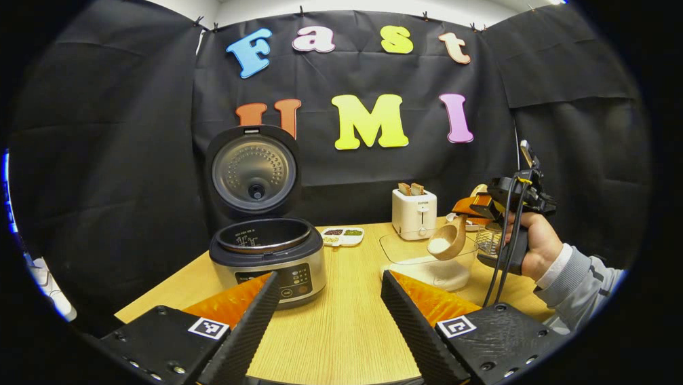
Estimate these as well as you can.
Order pixel [254, 45] and the white toaster near [414, 214] by distance to the camera: which is closest?
The white toaster near [414, 214].
depth check: the small divided dish near [344, 235] beyond the counter near [338, 336]?
Yes.
If you stretched a string from the counter near [338, 336] straight to pixel [516, 133], how long would it be?
144.5 centimetres.
